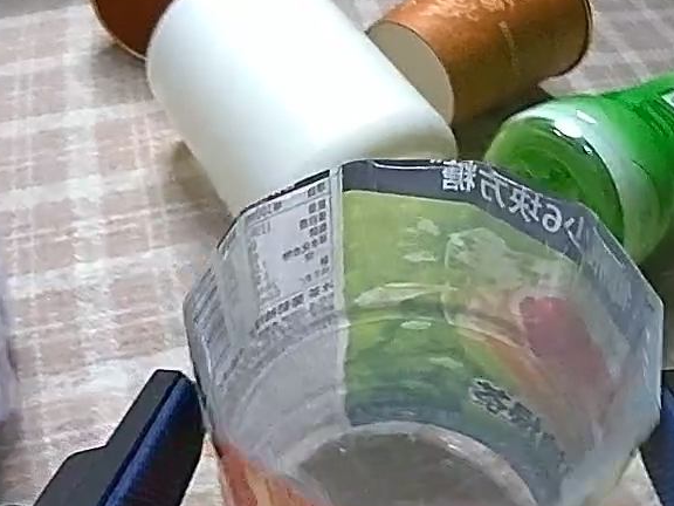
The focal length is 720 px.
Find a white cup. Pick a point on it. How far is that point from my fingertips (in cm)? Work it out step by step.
Where the fingertips would meet: at (420, 377), depth ≈ 13.1 cm
White cup: at (275, 90), depth ≈ 19.8 cm
Forward = object depth - fingertip depth = 19.8 - 13.1 = 6.7 cm
Right of the fingertips ≈ -4.1 cm
Down from the fingertips ≈ -6.2 cm
Distance = sqrt(forward^2 + right^2 + down^2) = sqrt(6.7^2 + (-4.1)^2 + (-6.2)^2) = 10.0 cm
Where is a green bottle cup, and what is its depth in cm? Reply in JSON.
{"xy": [653, 154], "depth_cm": 22.5}
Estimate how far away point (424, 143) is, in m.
0.201
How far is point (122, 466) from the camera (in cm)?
8.6
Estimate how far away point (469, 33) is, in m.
0.266
